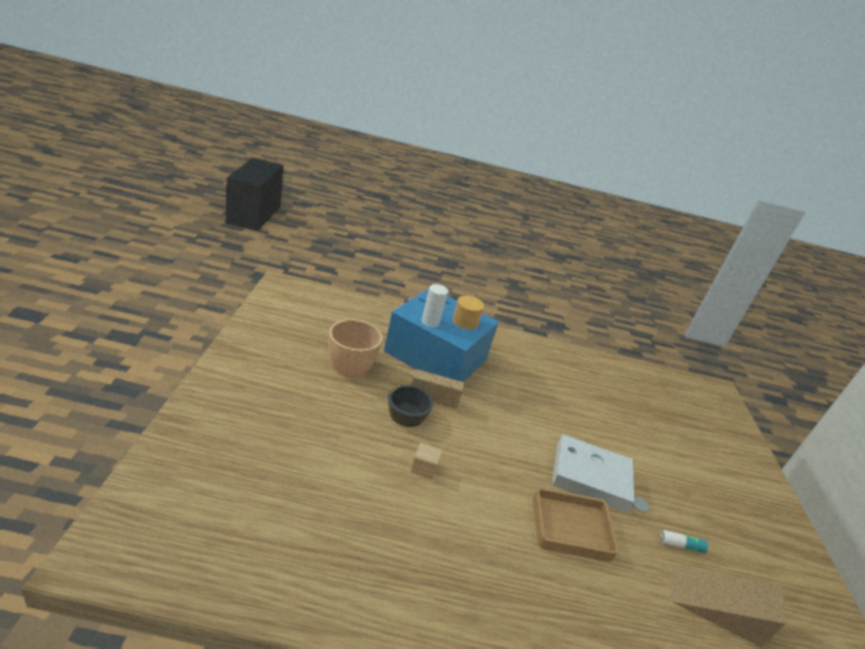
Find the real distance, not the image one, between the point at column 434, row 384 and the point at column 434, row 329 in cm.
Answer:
8.0 cm
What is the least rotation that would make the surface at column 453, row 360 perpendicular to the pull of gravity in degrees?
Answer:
90°
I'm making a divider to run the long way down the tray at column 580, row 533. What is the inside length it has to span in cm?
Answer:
7.8 cm
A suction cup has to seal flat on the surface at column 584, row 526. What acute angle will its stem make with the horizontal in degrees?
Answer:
90°
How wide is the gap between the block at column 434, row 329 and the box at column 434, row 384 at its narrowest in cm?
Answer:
1.9 cm
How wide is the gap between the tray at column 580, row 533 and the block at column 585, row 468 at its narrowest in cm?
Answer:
1.0 cm
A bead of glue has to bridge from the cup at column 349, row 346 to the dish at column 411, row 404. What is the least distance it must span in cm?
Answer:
5.1 cm
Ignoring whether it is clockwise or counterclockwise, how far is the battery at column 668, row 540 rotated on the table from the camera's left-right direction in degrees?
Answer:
7°
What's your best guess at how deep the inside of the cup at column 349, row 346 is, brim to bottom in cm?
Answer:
5.1 cm
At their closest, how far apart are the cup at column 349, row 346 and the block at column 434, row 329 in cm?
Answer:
2.8 cm
